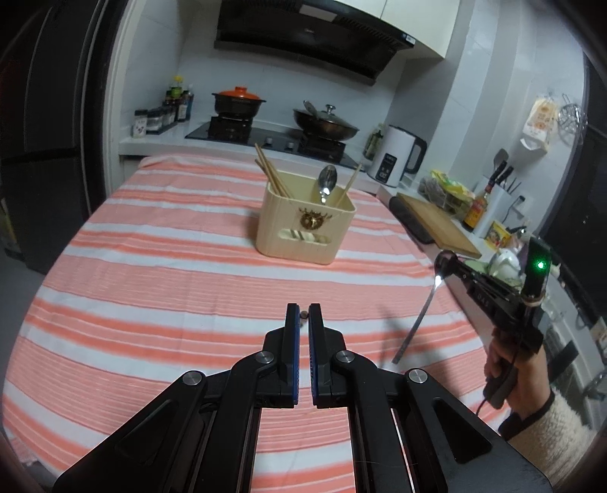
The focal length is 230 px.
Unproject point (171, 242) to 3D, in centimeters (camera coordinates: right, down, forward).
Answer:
(-24.3, -1.7, 39.2)

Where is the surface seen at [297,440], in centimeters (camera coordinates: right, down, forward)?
(-0.4, 21.4, 20.0)

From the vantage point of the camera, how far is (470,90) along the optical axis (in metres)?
0.694

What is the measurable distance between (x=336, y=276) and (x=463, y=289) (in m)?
0.323

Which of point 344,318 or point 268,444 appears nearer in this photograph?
point 268,444

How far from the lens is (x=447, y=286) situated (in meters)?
0.512

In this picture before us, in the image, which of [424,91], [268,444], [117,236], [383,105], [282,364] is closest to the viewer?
[282,364]

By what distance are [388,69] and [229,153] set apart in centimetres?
113.7

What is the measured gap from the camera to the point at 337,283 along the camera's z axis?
0.435m

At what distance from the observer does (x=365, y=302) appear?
1.354 feet

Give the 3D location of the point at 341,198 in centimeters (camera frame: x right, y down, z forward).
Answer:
(8.5, -10.9, 47.9)

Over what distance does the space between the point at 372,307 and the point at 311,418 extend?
237mm

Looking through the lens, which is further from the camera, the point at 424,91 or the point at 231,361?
the point at 424,91

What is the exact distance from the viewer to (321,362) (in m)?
0.079

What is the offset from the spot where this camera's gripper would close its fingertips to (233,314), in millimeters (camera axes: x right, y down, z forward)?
(-97, 57, 189)

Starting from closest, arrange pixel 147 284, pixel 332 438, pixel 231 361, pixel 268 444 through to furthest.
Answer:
1. pixel 268 444
2. pixel 332 438
3. pixel 231 361
4. pixel 147 284

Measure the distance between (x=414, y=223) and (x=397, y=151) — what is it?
336mm

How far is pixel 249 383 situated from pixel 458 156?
4.178 feet

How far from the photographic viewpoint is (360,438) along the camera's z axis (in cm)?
4.6

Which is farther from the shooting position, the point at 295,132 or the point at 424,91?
the point at 295,132

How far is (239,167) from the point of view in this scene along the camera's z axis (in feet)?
2.314

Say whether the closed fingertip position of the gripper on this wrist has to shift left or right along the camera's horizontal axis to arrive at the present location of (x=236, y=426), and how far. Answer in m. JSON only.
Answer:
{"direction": "left", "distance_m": 0.017}

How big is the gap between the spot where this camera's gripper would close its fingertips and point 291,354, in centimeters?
4.7

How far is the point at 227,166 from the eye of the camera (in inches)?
27.21

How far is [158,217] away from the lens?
429 mm

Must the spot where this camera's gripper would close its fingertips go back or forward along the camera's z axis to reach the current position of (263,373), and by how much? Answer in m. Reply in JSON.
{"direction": "back", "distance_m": 0.055}

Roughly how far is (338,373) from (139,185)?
669mm
